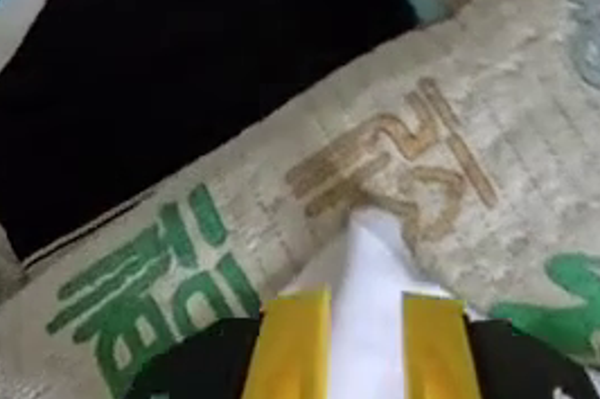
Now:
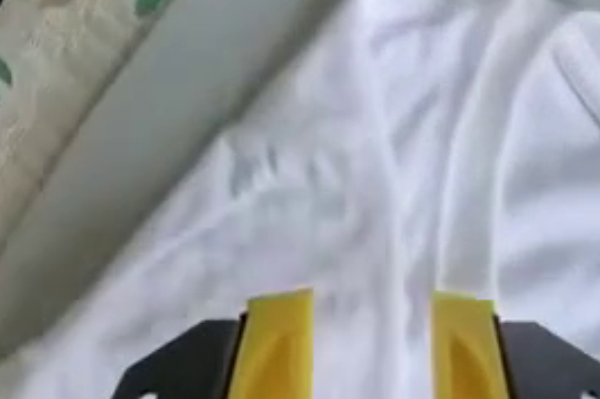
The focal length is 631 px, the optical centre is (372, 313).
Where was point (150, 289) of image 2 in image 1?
out of view
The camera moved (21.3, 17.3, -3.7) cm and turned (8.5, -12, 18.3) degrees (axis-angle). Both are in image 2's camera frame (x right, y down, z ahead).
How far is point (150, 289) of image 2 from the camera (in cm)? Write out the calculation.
Match in image 1: out of view, so can't triangulate
Estimated depth ≈ 23.8 cm
